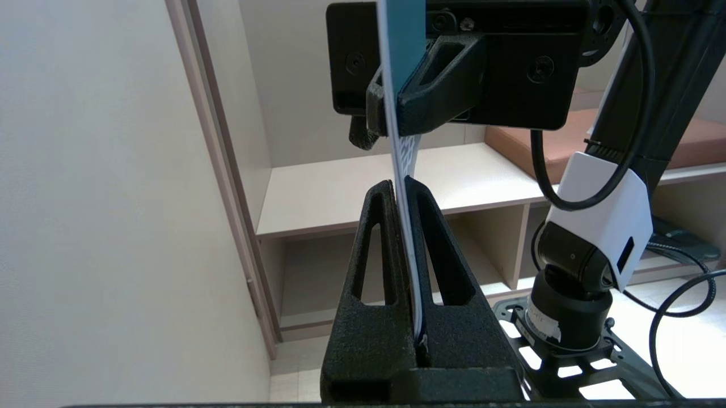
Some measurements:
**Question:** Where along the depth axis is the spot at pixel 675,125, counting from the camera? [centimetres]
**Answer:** Roughly 33.5 centimetres.

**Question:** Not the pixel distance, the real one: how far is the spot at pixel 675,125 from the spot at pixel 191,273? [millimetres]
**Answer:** Roughly 641 millimetres.

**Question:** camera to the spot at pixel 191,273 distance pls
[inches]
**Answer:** Roughly 23.2 inches.

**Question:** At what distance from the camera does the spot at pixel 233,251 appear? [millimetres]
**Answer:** Roughly 843 millimetres.

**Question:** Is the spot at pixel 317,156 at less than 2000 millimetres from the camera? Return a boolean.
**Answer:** True

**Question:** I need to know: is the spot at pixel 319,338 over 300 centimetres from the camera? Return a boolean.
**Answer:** False

